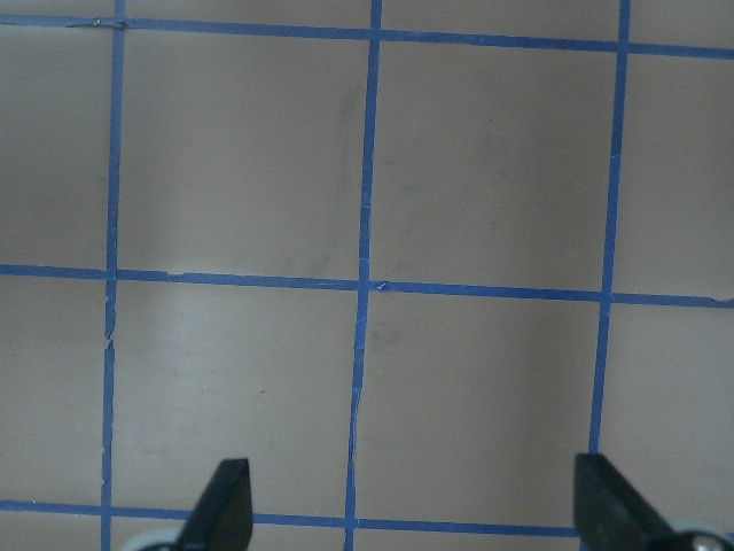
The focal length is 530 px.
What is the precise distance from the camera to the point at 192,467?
20.72 inches

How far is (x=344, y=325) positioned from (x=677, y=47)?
414mm

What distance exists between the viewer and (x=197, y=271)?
51.5cm

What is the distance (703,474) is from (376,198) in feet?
1.399

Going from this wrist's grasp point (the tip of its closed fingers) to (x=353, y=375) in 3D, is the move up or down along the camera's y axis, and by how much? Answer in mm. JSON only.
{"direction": "down", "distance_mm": 39}

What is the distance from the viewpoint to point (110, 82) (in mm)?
504

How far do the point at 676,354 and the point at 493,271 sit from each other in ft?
0.651

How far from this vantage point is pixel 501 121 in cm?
50.8

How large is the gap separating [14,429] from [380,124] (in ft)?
1.530

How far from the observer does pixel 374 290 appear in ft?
1.698

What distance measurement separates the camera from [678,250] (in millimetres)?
516

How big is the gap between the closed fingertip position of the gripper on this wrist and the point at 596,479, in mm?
54

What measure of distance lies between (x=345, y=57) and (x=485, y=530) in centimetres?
48.2

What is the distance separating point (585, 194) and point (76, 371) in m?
0.524

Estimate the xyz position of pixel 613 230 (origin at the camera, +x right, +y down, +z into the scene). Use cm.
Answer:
(23.7, -4.6, 51.5)

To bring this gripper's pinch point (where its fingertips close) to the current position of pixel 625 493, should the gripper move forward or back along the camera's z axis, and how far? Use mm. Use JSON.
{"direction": "back", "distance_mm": 39}

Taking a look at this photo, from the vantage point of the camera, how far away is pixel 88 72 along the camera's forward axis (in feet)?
1.652

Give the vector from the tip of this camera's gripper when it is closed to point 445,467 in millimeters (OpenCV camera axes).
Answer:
(64, 131, 368)

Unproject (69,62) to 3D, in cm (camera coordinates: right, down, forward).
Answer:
(-28.4, -20.4, 50.3)

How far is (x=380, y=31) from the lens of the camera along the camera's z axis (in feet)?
1.650

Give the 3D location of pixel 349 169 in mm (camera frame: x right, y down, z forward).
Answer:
(-18, -103, 510)

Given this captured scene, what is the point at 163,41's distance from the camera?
50.2 centimetres
